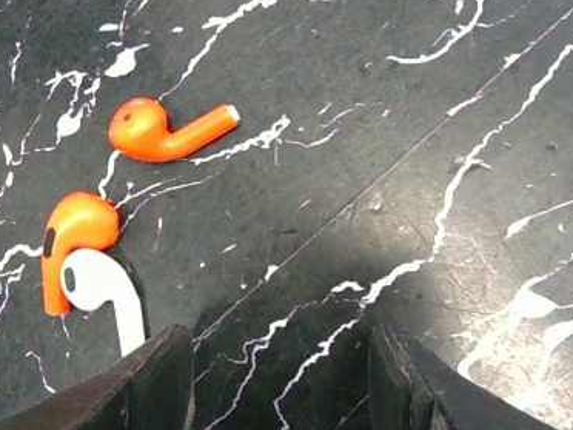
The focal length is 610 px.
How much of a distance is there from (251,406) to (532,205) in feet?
0.287

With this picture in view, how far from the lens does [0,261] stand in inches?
6.63

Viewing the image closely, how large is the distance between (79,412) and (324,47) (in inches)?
4.41

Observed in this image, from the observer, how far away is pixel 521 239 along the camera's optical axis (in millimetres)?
149

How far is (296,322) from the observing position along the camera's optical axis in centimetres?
15.5

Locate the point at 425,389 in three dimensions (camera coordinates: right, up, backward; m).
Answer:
(0.023, -0.028, -0.095)

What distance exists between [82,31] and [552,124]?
0.127 m

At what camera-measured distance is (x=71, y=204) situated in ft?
0.506

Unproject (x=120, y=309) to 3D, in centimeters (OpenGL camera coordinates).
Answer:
(-4.3, -2.4, -15.6)

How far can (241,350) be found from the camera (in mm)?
156

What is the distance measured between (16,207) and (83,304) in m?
0.037

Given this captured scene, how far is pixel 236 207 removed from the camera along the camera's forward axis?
6.32 inches

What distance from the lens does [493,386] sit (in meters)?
0.146

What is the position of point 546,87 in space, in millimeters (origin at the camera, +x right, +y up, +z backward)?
(65, 32, -153)

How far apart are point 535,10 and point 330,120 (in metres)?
0.059

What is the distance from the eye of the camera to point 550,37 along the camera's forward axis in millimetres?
154

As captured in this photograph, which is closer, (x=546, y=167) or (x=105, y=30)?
(x=546, y=167)

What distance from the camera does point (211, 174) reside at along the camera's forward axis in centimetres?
16.3

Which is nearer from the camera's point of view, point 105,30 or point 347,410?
point 347,410

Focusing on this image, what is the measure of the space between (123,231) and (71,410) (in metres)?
0.081
